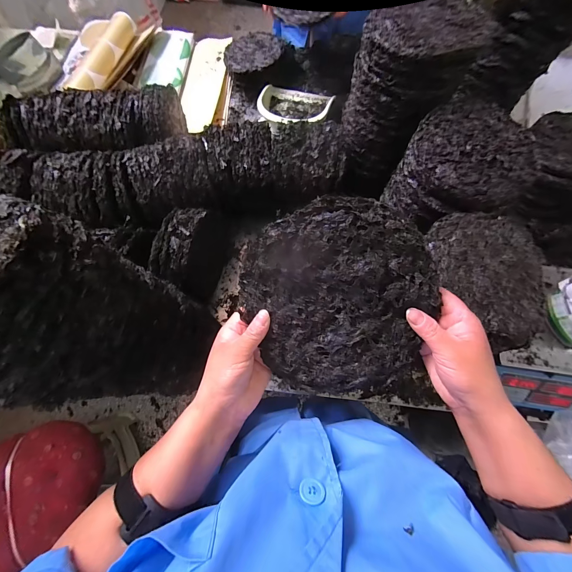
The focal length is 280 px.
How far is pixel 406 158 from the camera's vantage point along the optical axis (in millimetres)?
507

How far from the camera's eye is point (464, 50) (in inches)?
17.43

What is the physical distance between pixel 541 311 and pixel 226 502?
47.8 centimetres

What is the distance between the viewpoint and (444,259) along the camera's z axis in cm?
43.3

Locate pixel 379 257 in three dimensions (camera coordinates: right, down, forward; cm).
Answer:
(8.8, -2.7, 26.4)

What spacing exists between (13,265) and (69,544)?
0.234m

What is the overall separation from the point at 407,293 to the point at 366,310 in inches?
1.63

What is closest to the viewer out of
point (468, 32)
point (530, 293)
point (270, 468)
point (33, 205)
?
point (270, 468)

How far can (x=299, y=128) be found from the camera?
62.1 centimetres

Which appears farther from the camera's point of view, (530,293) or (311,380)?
(530,293)

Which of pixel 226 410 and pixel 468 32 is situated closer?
pixel 226 410

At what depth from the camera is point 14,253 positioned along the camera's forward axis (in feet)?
0.739

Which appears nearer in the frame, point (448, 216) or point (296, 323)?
point (296, 323)

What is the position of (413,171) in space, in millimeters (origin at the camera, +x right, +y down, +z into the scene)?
(223, -201, 490)

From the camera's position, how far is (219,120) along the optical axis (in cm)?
88.7

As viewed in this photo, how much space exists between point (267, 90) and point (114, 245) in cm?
67.0

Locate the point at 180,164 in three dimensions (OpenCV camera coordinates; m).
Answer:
(-0.233, -0.269, 0.617)

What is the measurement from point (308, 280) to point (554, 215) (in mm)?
817

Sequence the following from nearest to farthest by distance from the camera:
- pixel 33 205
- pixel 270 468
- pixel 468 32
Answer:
1. pixel 270 468
2. pixel 33 205
3. pixel 468 32

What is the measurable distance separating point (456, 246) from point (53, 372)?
536mm

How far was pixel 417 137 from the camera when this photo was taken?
48.1 centimetres

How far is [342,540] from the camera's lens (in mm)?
184

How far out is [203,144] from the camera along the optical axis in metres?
0.623
